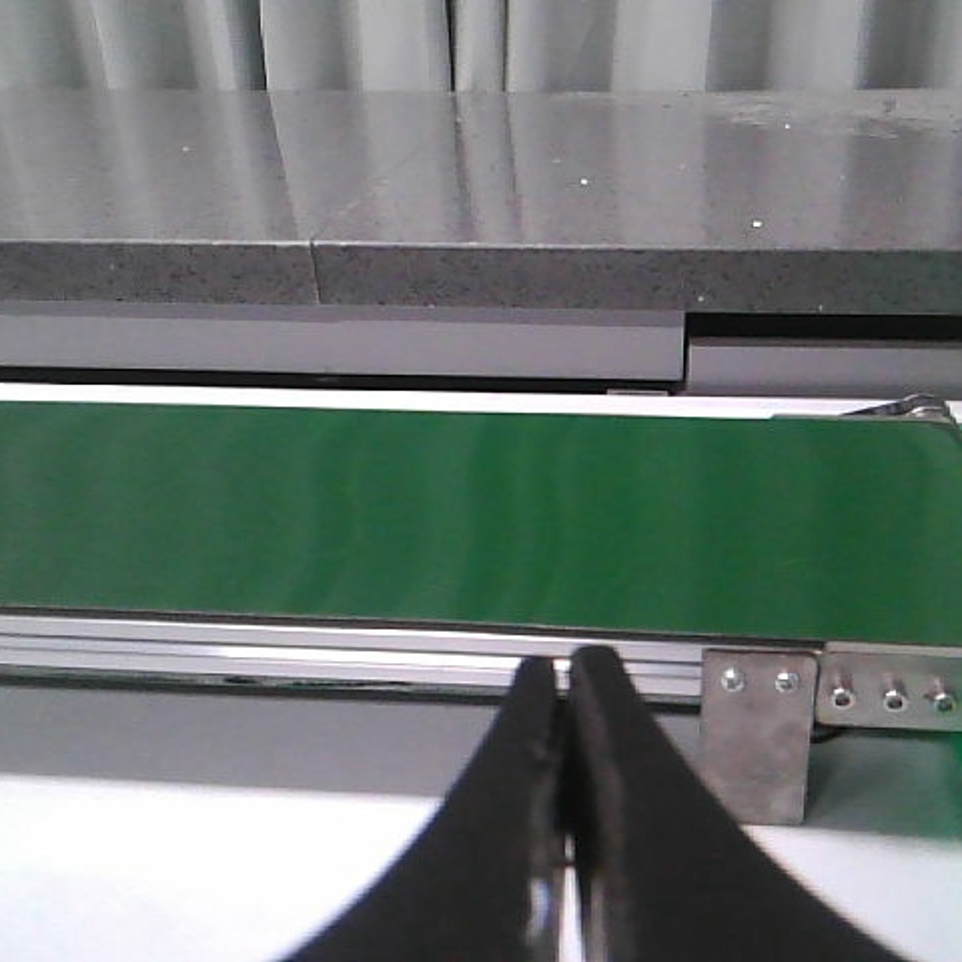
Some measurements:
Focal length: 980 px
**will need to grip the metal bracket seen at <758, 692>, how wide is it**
roughly 1.3 inches

